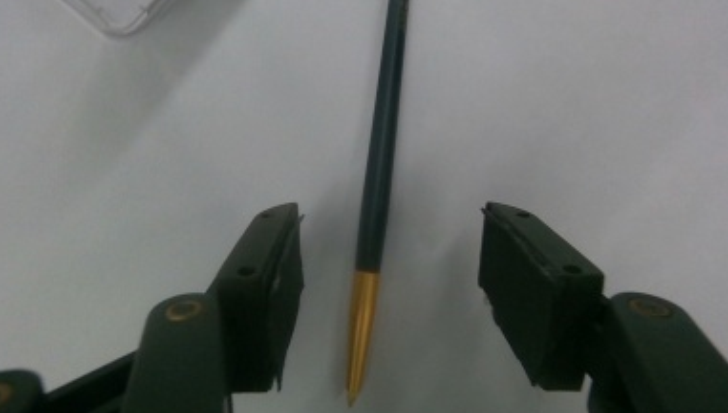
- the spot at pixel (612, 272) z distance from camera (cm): 13.3
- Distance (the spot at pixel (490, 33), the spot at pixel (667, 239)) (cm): 8.7
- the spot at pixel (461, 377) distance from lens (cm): 12.9
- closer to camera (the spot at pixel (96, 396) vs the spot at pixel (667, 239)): spot at pixel (96, 396)
